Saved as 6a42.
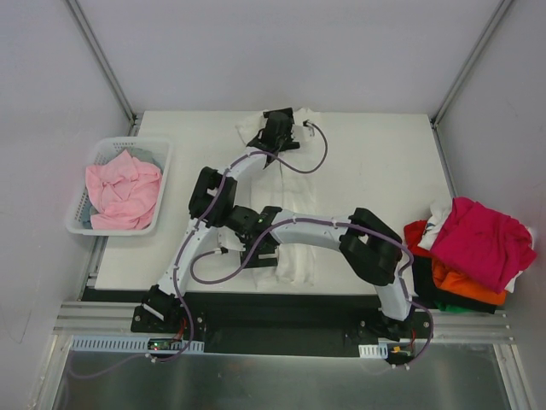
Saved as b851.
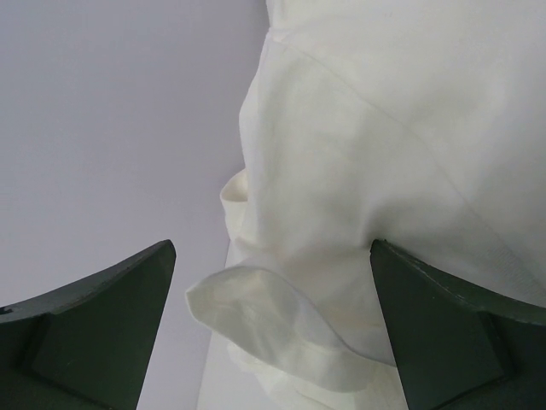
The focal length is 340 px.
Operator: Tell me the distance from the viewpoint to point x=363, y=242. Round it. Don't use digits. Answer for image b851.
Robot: five inches
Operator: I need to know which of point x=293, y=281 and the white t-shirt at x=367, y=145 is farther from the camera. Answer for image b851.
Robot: point x=293, y=281
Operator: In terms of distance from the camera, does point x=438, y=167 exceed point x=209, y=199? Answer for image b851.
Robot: nope
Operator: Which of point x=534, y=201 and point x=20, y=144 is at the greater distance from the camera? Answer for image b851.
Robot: point x=20, y=144
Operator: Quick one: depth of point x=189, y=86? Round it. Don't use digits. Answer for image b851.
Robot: eight inches
